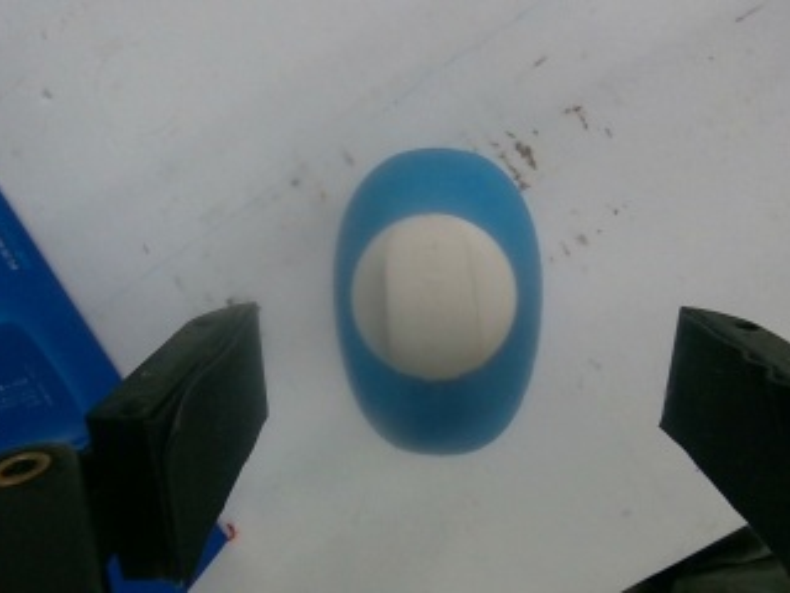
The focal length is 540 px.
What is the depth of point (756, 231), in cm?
28.0
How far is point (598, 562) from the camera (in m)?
0.301
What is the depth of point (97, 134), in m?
0.296
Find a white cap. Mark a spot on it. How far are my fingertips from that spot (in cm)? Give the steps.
Where the fingertips would meet: pixel (458, 327), depth ≈ 11.2 cm
White cap: pixel (435, 297), depth ≈ 10.1 cm
Forward = object depth − fingertip depth = 10.1 − 11.2 = -1.1 cm
Right of the fingertips ≈ -0.5 cm
Down from the fingertips ≈ -0.6 cm
Straight-line distance = √(forward² + right² + down²) = √((-1.1)² + (-0.5)² + (-0.6)²) = 1.3 cm
